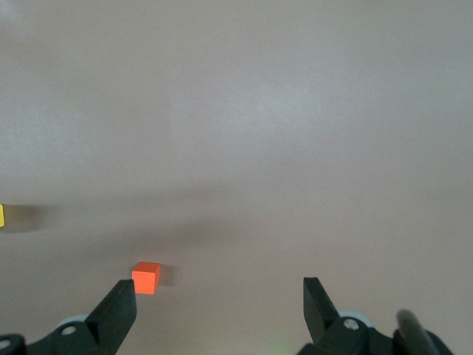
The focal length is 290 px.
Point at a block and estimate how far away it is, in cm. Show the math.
Location: (145, 275)
Edge pixels: (144, 293), (147, 263)
Span in pixels = √((147 - 144)² + (293 - 263)²) = 30 px
Actual span ≈ 6.5 cm
Distance from the camera = focal length · actual span / span in pixels = 290 · 6.5 / 30 = 62.8 cm
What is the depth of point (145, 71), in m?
0.605
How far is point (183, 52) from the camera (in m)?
0.602
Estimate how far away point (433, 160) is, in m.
0.649
